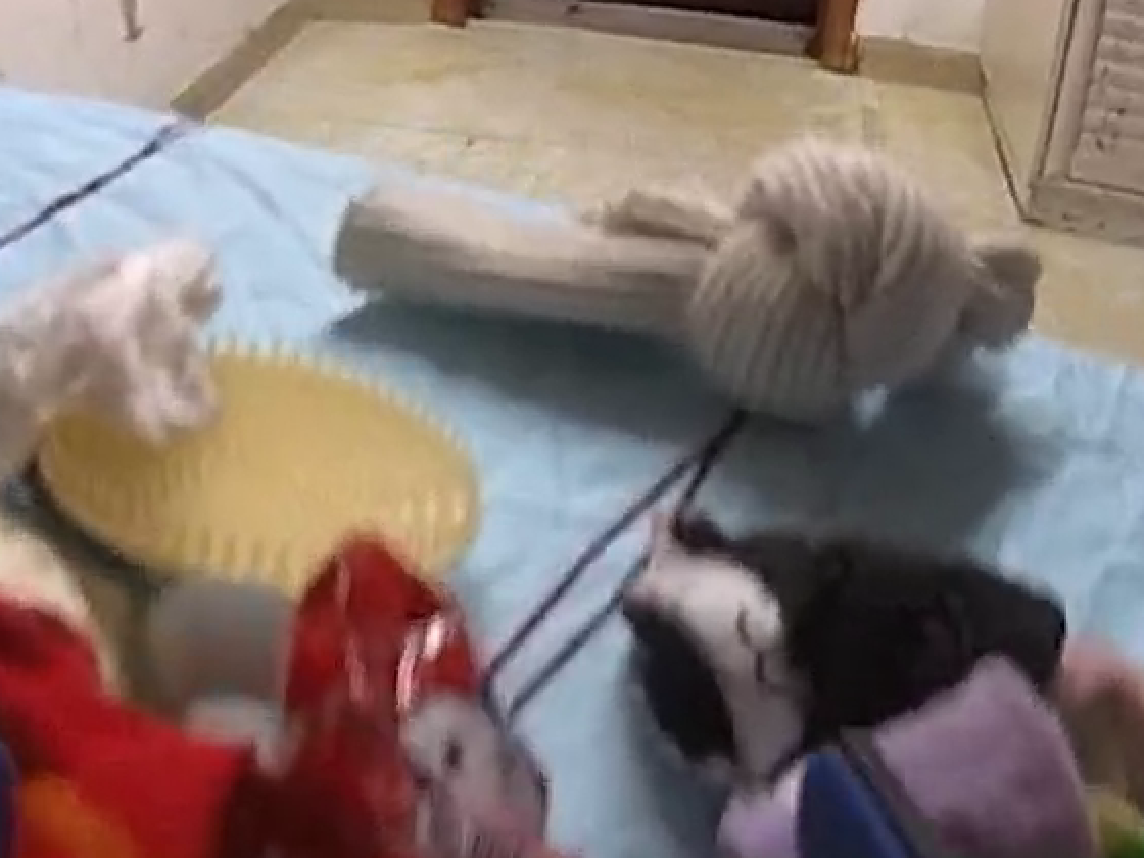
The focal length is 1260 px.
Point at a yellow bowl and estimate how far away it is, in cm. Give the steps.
Location: (307, 456)
Opposite edges: (45, 438), (479, 499)
Span in pixels = √((479 − 45)² + (499 − 438)²) = 438 px
Real span ≈ 7.5 cm
Depth = focal length × real span / span in pixels = 1260 × 7.5 / 438 = 21.6 cm
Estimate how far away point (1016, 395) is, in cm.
26.8
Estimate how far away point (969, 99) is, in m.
2.304
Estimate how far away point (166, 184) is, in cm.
35.6
